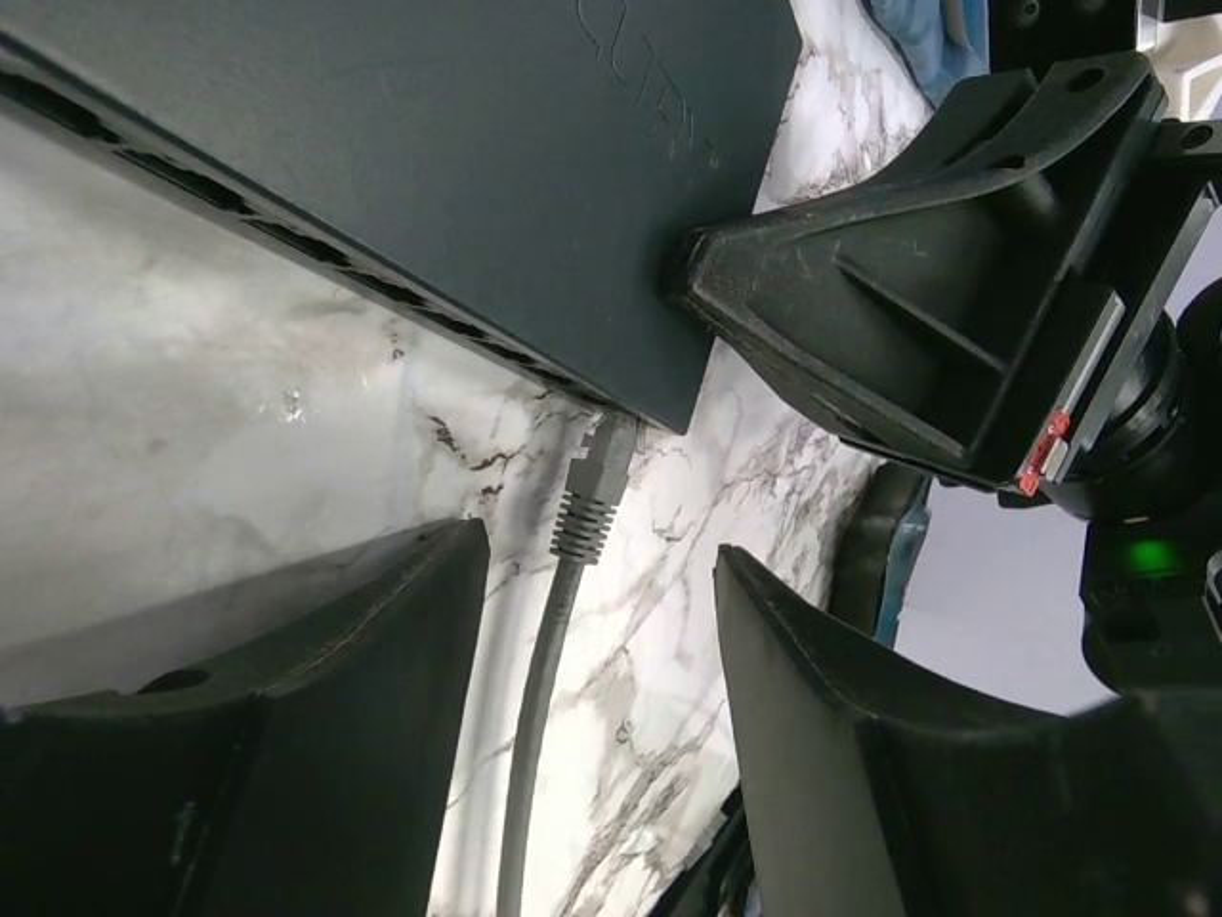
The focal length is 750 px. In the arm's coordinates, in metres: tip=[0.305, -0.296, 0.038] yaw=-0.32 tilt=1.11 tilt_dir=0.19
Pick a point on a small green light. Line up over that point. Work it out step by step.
Small green light: at (1148, 554)
Spot straight below the gripper: (491, 533)
Offset right in the image ~ 0.153 m
Offset up in the image ~ -0.045 m
Image right, in the arm's axes = (cos(yaw), sin(yaw)) = (cos(-0.32), sin(-0.32)) = (0.949, -0.315)
Image up, in the arm's axes = (-sin(yaw), cos(yaw)) = (0.315, 0.949)
Move = offset right * image right + offset up * image up = 0.153 * (0.949, -0.315) + (-0.045) * (0.315, 0.949) = (0.131, -0.091) m
Goal = tip + move = (0.305, -0.296) + (0.131, -0.091) = (0.436, -0.387) m
Length of the move = sqrt(0.131**2 + (-0.091)**2) = 0.160 m
Lined up before moving (within 0.02 m)? 0.160 >= 0.02, so no
